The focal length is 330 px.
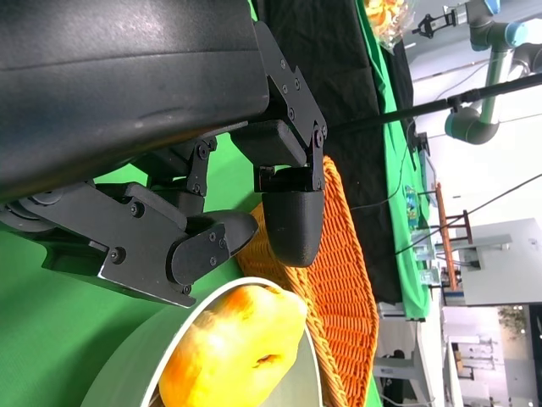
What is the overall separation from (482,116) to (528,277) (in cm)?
64.0

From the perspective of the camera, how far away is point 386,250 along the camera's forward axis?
0.994 meters

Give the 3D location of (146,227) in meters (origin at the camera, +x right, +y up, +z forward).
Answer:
(-0.033, -0.006, 0.085)

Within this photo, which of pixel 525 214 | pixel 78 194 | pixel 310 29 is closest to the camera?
pixel 78 194

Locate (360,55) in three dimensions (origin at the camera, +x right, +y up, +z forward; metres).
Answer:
(0.196, 0.350, 0.782)

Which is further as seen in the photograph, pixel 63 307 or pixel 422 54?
pixel 422 54

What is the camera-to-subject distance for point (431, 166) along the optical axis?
5.279 ft

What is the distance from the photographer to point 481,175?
6.075ft

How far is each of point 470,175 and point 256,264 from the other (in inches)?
75.17

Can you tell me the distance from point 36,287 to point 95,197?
0.160 m

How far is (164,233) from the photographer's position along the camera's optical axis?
90mm

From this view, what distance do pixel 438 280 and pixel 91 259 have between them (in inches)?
45.53

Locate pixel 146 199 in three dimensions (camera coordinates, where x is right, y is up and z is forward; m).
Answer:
(-0.033, 0.001, 0.085)

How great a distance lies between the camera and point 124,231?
0.259ft

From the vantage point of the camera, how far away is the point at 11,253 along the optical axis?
0.180 m

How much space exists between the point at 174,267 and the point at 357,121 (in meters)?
0.811

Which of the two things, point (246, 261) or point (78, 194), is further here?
point (246, 261)

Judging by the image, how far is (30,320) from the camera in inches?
7.21

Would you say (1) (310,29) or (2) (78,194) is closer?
(2) (78,194)

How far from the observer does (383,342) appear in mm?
1896

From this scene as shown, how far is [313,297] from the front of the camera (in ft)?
1.626

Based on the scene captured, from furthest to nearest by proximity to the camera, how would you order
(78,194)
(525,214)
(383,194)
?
(525,214) → (383,194) → (78,194)

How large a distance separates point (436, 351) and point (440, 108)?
116.3cm
